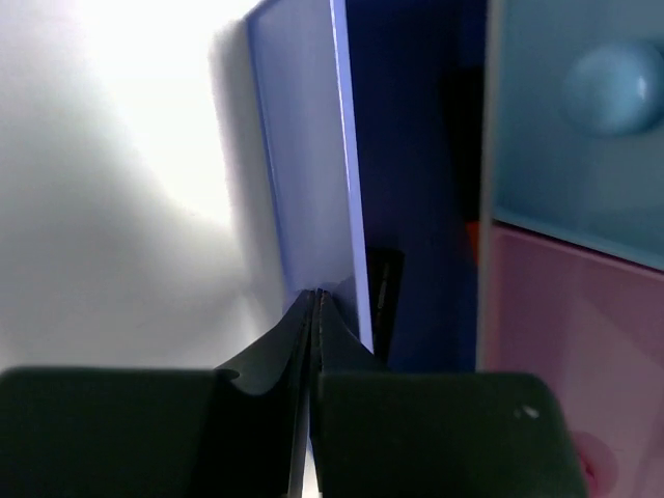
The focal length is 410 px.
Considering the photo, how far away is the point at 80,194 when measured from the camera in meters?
0.148

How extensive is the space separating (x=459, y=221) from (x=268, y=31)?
0.136m

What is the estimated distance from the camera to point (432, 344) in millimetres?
243

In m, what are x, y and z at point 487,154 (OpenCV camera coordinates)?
(0.046, -0.030, 0.120)

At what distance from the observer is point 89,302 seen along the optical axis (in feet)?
0.526

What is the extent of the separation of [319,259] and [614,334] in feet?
0.298

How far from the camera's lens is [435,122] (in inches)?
7.84

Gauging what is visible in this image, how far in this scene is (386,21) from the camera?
6.85 inches

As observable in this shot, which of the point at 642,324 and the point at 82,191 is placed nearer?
the point at 642,324

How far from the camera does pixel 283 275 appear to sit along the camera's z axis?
195 mm

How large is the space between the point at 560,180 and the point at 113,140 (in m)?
0.147

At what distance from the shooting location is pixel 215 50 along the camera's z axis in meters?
0.154

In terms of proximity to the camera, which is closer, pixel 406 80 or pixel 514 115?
pixel 514 115

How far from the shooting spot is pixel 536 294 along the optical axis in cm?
11.7

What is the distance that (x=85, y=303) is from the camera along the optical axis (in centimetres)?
16.0

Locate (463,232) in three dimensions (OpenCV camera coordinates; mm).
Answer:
(73, -12, 227)

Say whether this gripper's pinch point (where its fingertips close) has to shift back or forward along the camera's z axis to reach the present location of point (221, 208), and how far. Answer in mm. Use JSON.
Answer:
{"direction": "forward", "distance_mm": 23}

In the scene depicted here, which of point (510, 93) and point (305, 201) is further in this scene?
point (305, 201)

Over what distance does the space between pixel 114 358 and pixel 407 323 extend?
0.480 feet

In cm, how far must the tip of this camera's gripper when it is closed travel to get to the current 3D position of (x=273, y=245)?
4.9

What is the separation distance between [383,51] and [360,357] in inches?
5.72

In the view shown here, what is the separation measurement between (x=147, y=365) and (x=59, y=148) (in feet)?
0.312

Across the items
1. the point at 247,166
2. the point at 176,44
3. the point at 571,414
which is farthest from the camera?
the point at 247,166

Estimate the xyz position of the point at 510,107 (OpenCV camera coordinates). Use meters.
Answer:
(0.048, -0.040, 0.108)

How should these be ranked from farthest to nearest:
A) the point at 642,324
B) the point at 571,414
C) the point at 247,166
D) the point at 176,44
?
the point at 247,166 > the point at 176,44 > the point at 571,414 > the point at 642,324

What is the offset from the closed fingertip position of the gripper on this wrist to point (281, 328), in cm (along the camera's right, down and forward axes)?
(-0.7, 0.2, -4.4)

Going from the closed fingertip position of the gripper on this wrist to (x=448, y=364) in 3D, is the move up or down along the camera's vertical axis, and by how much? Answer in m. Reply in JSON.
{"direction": "down", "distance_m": 0.052}
